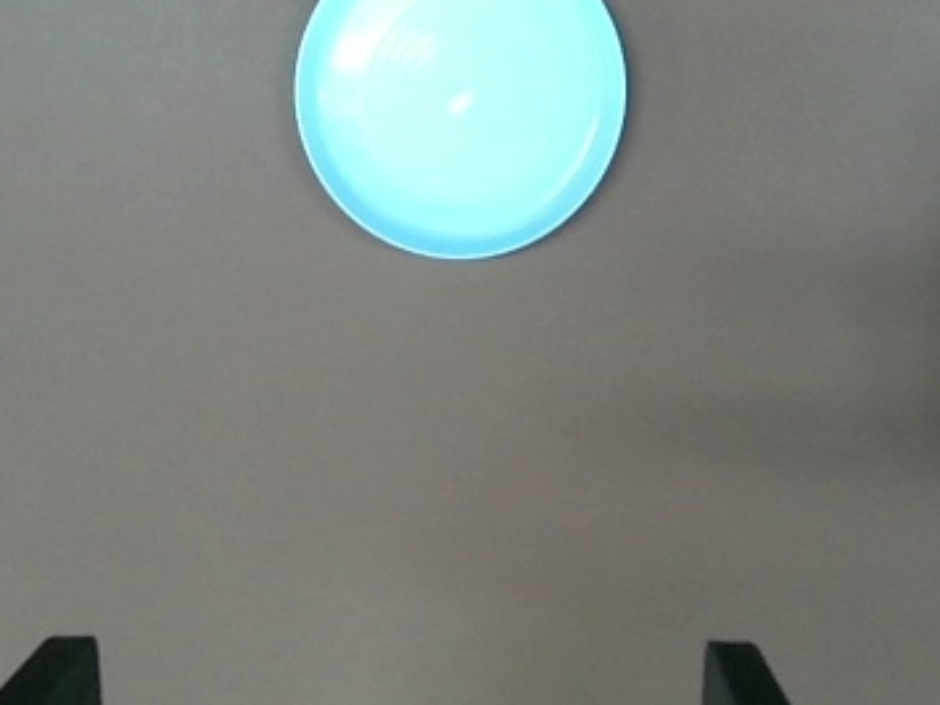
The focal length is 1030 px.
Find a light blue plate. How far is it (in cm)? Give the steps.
Pixel: (460, 88)
Endpoints: (297, 89), (624, 89)
Span in pixels = 624 − 297 = 327 px
Physical span ≈ 18.6 cm
Depth = focal length × physical span / span in pixels = 1030 × 18.6 / 327 = 58.6 cm
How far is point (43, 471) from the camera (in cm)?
65.1
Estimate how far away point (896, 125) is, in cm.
57.7
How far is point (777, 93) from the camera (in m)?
0.579
